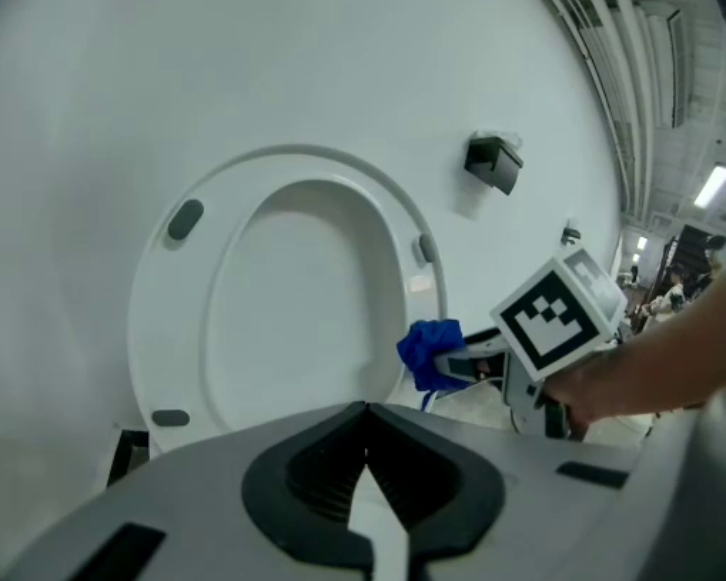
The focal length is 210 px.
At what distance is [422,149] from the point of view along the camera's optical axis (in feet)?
1.683

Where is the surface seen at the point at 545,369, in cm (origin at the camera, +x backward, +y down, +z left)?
(-11.7, 5.4, -12.6)

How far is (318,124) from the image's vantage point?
1.300ft

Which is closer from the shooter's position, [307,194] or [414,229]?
[307,194]

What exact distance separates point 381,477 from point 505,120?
3.355ft

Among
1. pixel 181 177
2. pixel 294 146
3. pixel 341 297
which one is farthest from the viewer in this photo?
pixel 181 177

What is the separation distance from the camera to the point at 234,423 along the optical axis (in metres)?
0.198

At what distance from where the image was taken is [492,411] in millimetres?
982

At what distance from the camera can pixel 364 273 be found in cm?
26.0

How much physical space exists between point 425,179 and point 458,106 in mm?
273

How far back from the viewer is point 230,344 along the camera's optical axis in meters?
0.191

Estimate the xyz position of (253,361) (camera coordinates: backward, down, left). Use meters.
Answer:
(-0.206, 0.075, 0.116)

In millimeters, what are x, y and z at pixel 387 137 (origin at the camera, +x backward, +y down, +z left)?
(-465, -375, -59)

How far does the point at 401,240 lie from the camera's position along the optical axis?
26.5 centimetres

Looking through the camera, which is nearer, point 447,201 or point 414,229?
point 414,229

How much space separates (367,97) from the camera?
1.344 feet

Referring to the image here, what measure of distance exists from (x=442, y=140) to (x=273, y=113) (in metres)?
0.450

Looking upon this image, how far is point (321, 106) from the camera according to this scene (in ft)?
1.253

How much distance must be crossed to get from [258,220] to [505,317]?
0.748ft

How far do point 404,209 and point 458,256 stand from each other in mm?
536

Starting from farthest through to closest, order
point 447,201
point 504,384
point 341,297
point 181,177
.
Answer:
point 447,201 > point 181,177 > point 341,297 > point 504,384

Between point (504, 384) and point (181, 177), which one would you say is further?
point (181, 177)

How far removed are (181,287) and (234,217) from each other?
7.9cm
